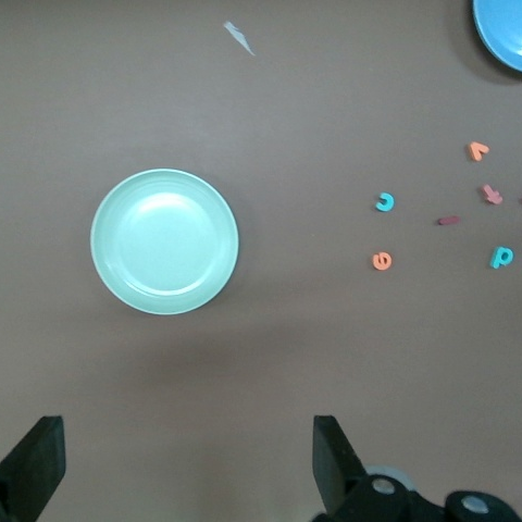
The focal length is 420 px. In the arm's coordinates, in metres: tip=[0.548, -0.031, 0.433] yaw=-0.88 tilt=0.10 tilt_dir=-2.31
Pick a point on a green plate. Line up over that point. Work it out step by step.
Green plate: at (163, 234)
Going straight down, the gripper lands at: (204, 253)
Gap right in the picture ≈ -0.057 m
Gap up in the picture ≈ 0.029 m
Picture right, in the arm's axes = (cos(yaw), sin(yaw)) = (cos(-0.88), sin(-0.88)) = (0.637, -0.771)
Picture up, in the arm's axes = (-sin(yaw), cos(yaw)) = (0.771, 0.637)
Move = gap right × picture right + gap up × picture up = -0.057 × (0.637, -0.771) + 0.029 × (0.771, 0.637) = (-0.014, 0.062) m
Target = tip + move = (0.548, -0.031) + (-0.014, 0.062) = (0.534, 0.031) m
Length of the move = √((-0.014)² + 0.062²) = 0.064 m
Lined up before moving (within 0.02 m)? 0.064 ≥ 0.02, so no
